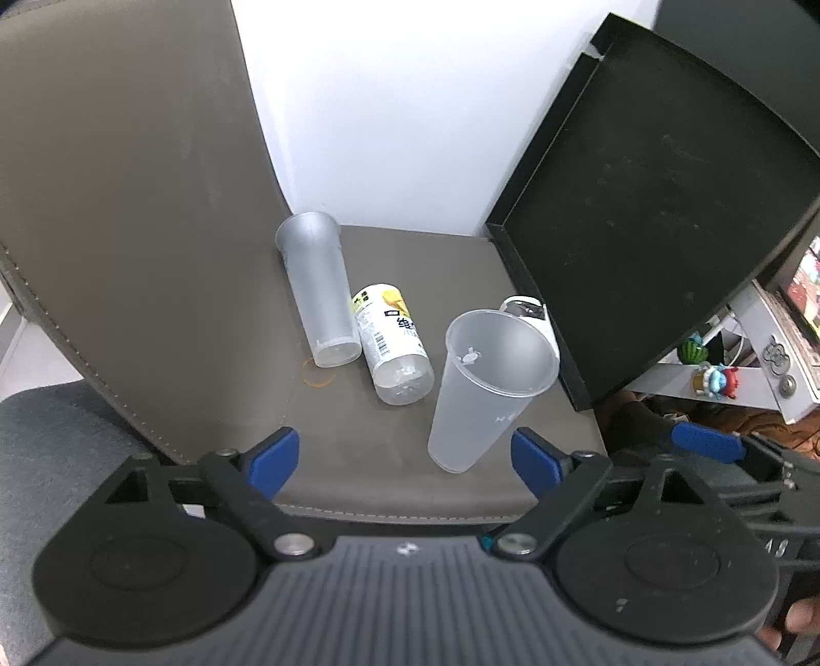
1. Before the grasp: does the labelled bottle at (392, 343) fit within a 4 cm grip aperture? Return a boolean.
false
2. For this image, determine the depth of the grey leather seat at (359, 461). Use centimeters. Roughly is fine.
around 35 cm
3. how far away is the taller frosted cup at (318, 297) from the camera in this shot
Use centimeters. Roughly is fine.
around 40 cm
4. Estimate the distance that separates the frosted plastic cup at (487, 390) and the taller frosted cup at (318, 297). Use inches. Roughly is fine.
around 9 in
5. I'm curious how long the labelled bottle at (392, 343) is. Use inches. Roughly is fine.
around 5 in
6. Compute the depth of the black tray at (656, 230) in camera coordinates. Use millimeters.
around 336 mm
